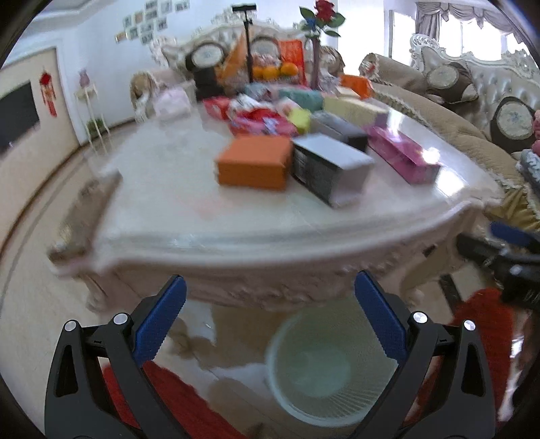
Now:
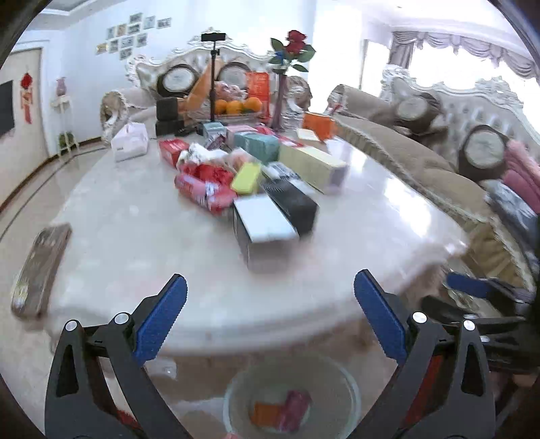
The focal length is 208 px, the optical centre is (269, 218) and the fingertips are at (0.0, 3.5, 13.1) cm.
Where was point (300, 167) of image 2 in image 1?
[345, 114]
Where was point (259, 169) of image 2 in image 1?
[309, 113]
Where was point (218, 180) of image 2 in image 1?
[273, 121]
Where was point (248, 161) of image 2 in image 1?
[297, 108]
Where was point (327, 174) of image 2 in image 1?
[371, 119]
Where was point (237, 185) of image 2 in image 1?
[294, 121]
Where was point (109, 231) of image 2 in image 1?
[161, 173]
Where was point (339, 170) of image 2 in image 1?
[382, 115]
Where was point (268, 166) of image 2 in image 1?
[315, 114]
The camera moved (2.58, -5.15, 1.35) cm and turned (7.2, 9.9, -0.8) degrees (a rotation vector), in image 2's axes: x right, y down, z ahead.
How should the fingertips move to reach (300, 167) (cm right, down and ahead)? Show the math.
In image 1: (345, 114)
Lens distortion: too large to triangulate
Estimated depth ~ 34.7 cm
Right of the camera ~ 5.3 cm
Down from the camera ~ -8.9 cm
From the fingertips = (right, down, depth) - fingertips = (5.3, -8.9, 34.7) - (0.0, 3.5, 13.1) = (5.3, -12.4, 21.6) cm
Is that point where the fingertips would close? no
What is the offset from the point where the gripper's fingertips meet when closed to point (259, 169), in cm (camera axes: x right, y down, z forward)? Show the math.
In image 1: (309, 113)
Lens distortion: too large to triangulate
Estimated depth ~ 30.4 cm
Right of the camera ~ -1.6 cm
Down from the camera ~ -7.5 cm
From the fingertips = (right, down, depth) - fingertips = (-1.6, -7.5, 30.4) - (0.0, 3.5, 13.1) = (-1.6, -11.0, 17.3) cm
Is that point where the fingertips would close? no
